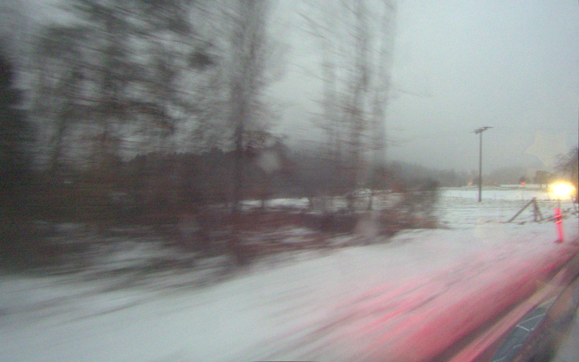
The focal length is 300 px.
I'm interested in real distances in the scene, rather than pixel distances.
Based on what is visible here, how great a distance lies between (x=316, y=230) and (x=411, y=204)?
17.3 ft

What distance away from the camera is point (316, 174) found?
1431 cm

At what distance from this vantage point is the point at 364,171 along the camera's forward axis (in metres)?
11.9

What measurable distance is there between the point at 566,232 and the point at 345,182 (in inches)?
291

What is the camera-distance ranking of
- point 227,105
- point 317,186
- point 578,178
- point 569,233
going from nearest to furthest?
point 227,105 < point 569,233 < point 317,186 < point 578,178

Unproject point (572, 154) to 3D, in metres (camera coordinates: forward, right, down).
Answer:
(40.73, 39.04, -3.09)

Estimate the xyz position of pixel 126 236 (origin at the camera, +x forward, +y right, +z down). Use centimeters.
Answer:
(1243, -660, 234)

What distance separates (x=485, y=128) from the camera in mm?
50405

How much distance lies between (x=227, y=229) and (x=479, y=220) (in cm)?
1598

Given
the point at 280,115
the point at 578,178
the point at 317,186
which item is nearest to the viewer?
the point at 317,186

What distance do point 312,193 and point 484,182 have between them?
48.6 m

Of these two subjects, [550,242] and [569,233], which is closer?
[550,242]

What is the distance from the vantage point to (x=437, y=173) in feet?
48.5

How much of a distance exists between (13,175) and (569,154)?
58.2 m

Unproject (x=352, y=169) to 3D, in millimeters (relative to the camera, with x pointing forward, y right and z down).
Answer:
(12250, 2742, -308)

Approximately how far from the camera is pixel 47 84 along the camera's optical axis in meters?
5.78

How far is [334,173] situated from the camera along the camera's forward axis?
1150 cm

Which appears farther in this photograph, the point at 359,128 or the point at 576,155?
the point at 576,155

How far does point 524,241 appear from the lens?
27.9ft

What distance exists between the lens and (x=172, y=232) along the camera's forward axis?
35.1ft

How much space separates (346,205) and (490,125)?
5069 centimetres

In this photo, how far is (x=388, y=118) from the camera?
10.7 meters

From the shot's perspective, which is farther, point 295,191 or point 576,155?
point 576,155
